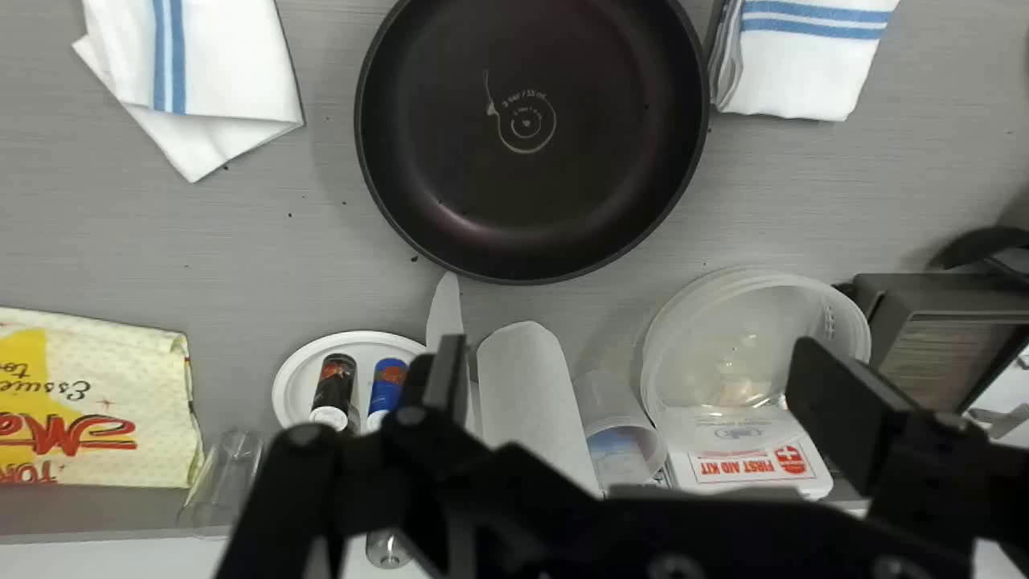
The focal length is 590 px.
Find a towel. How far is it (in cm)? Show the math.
Location: (187, 57)
Opposite edges: (111, 91), (296, 91)
Size in the image = 296 - 111 = 185 px
True size ~ 15.7 cm
Depth = focal length * true size / size in the image = 590 * 15.7 / 185 = 50.1 cm
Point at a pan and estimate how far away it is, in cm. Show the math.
Location: (530, 107)
Opposite edges: (356, 141), (703, 141)
Size in the image = 703 - 356 = 347 px
True size ~ 30.1 cm
Depth = focal length * true size / size in the image = 590 * 30.1 / 347 = 51.2 cm
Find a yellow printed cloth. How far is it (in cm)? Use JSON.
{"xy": [98, 423], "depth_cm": 72.4}
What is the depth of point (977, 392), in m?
0.708
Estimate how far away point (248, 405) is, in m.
0.737
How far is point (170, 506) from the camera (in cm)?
75.6
